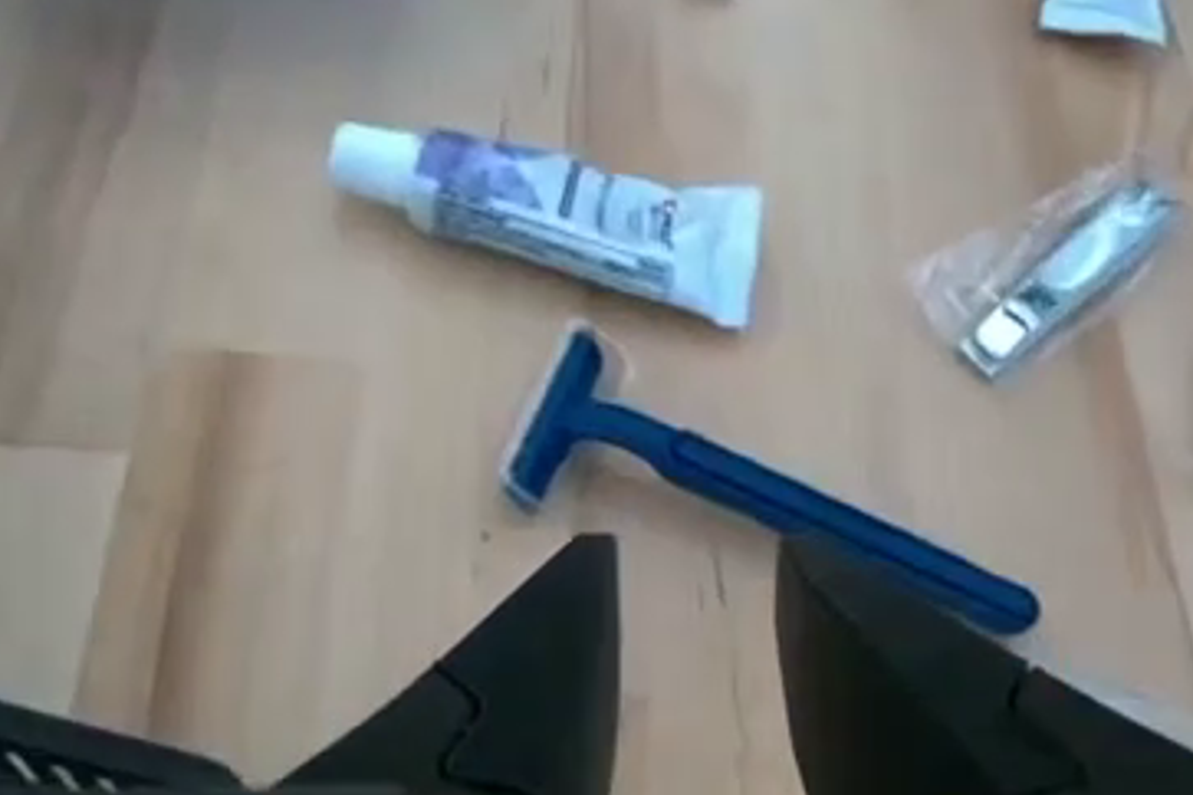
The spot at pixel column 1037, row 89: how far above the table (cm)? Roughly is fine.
approx. 0 centimeters

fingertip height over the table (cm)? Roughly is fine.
approx. 11 centimeters

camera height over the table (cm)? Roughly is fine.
approx. 21 centimeters

